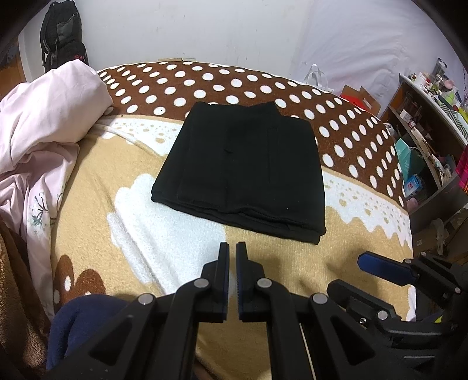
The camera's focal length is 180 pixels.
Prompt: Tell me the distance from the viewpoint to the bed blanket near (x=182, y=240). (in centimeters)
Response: 21.1 centimeters.

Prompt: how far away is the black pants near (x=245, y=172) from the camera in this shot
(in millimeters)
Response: 232 millimeters.

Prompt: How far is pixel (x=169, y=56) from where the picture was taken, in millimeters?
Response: 809 millimeters.

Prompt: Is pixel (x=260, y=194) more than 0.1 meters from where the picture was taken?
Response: Yes.

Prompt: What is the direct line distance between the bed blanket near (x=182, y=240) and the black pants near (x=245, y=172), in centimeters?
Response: 11.8 centimeters.

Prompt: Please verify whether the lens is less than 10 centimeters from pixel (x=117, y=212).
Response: No.

